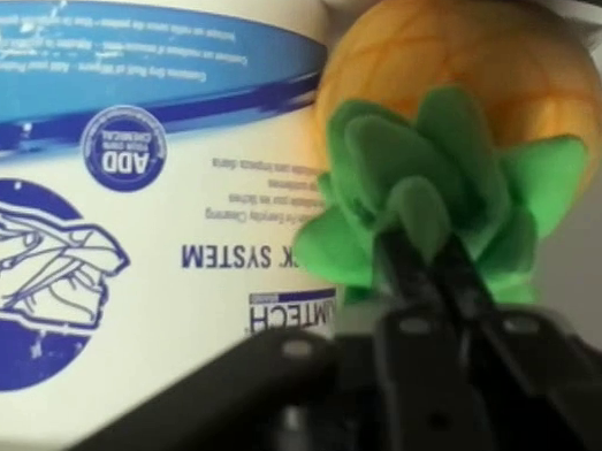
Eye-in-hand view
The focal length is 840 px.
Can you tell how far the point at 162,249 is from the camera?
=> 23 cm
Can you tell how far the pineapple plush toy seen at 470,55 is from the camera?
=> 22 cm
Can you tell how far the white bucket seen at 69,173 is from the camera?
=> 22 cm
